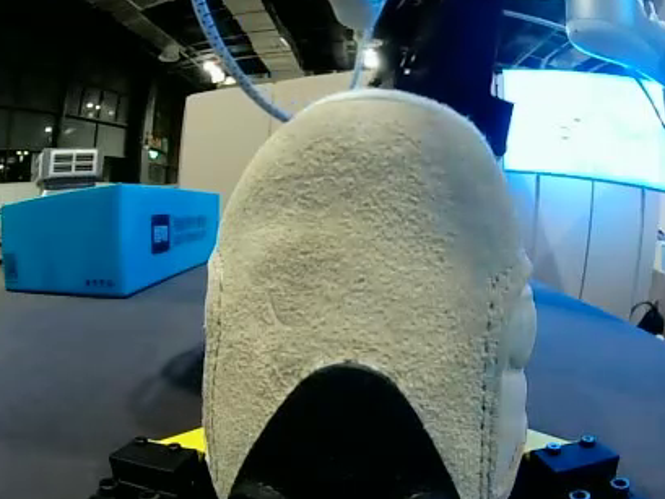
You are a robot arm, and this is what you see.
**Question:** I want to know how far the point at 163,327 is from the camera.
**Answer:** 28.4 cm

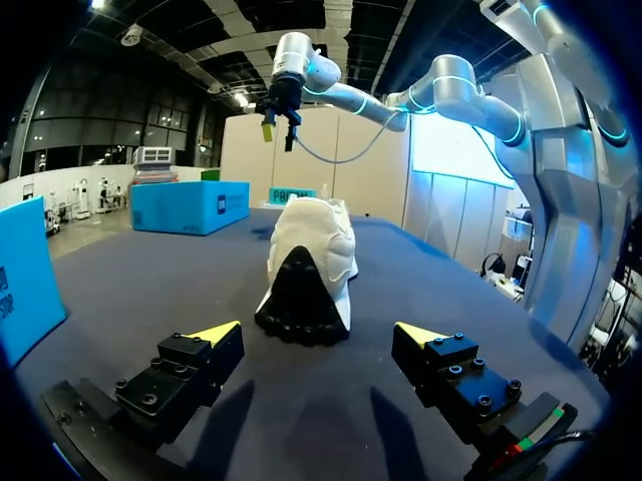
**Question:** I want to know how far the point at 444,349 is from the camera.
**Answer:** 6.4 cm

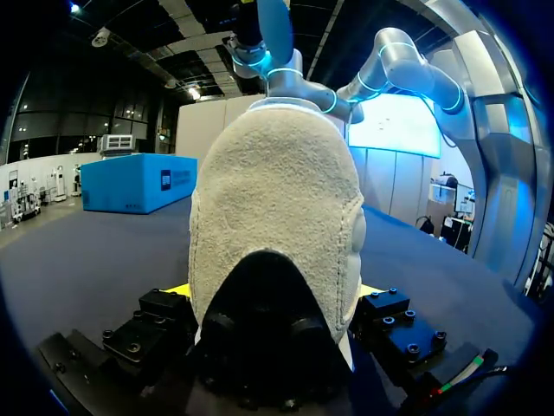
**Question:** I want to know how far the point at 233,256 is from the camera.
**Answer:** 5.9 cm

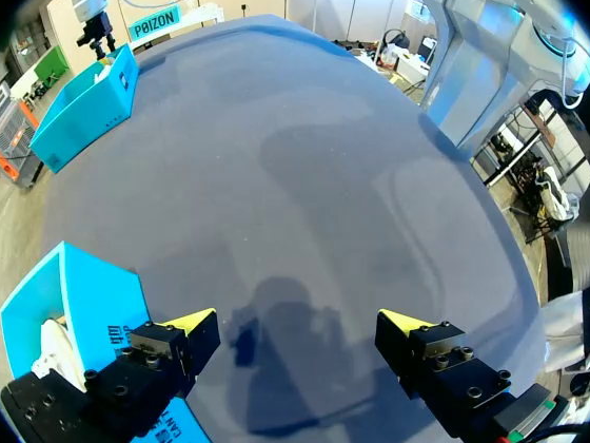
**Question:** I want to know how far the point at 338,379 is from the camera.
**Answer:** 21.3 cm

